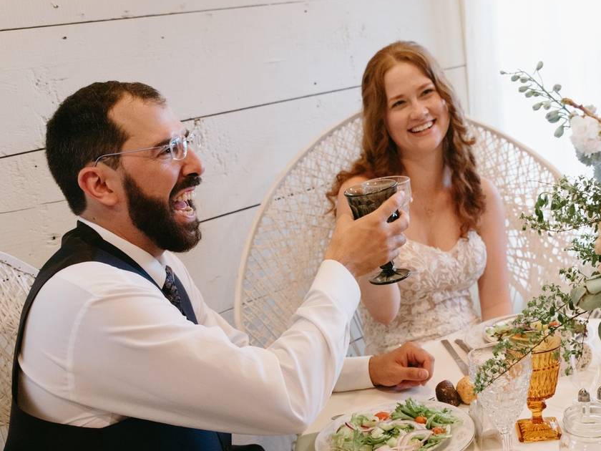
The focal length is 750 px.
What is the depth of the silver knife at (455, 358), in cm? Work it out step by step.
Opposite edges: (443, 339), (468, 374)
True size across the view ≈ 9.8 cm
Size in pixels = √((468 − 443)² + (374 − 339)²) = 43 px
Depth = focal length × true size ÷ size in pixels = 750 × 9.8 ÷ 43 = 170.9 cm
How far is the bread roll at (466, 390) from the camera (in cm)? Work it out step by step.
Opposite edges: (460, 379), (471, 402)
True size across the view ≈ 5.2 cm
Size in pixels = √((471 − 460)² + (402 − 379)²) = 25 px
Depth = focal length × true size ÷ size in pixels = 750 × 5.2 ÷ 25 = 156.0 cm
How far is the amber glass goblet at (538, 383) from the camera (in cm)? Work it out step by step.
Opposite edges: (548, 337), (547, 440)
True size across the view ≈ 18.1 cm
Size in pixels = √((548 − 547)² + (440 − 337)²) = 103 px
Depth = focal length × true size ÷ size in pixels = 750 × 18.1 ÷ 103 = 131.8 cm
